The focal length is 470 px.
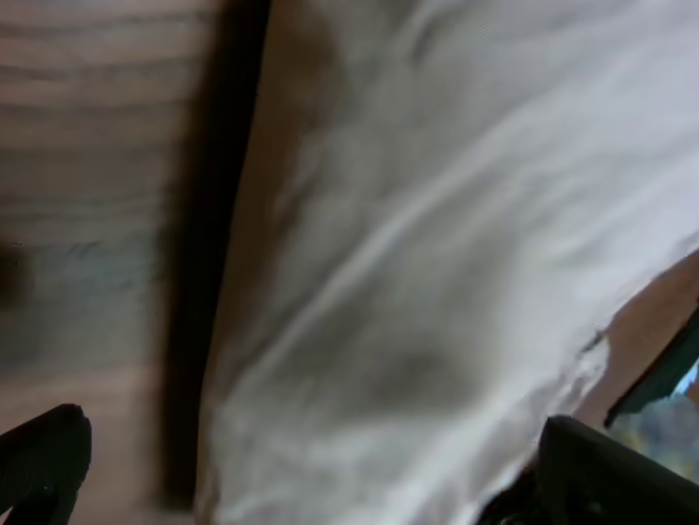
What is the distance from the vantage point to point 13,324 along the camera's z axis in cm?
9.9

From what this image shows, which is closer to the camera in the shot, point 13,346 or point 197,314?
point 13,346

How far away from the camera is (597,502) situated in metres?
0.080

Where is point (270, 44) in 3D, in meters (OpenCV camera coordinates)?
(-0.016, -0.043, 0.093)

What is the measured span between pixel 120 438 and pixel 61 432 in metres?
0.065

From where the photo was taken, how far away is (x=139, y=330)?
0.120 m

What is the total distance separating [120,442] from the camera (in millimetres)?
140

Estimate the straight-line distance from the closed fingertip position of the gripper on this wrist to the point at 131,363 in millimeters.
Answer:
60

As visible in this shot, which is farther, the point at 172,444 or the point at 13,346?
the point at 172,444

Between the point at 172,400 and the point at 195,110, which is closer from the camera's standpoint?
the point at 195,110

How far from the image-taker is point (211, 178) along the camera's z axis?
4.25 inches

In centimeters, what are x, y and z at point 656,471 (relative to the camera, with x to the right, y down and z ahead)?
(4.4, 3.0, 7.1)

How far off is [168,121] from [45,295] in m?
0.047

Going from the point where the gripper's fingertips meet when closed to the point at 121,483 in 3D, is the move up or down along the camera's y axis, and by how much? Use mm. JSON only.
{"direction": "down", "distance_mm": 40}

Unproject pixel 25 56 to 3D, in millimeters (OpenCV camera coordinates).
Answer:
(-54, -34, 74)

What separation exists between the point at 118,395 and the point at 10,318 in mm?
42

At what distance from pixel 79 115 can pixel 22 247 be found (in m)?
0.030

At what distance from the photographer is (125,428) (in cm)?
13.8

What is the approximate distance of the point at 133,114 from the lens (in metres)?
0.089

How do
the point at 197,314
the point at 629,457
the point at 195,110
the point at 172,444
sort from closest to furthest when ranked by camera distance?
1. the point at 629,457
2. the point at 195,110
3. the point at 197,314
4. the point at 172,444

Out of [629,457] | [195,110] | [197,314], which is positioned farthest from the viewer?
[197,314]

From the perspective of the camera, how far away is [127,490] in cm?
15.7

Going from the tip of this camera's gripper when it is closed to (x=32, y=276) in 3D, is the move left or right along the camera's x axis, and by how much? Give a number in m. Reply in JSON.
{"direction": "left", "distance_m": 0.060}

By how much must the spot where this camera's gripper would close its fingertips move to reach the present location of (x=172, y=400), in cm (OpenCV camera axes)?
(-4.7, 0.9, 4.9)

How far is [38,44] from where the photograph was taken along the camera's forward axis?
74 millimetres

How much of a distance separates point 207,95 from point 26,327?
66 mm

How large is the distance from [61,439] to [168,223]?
5.0cm
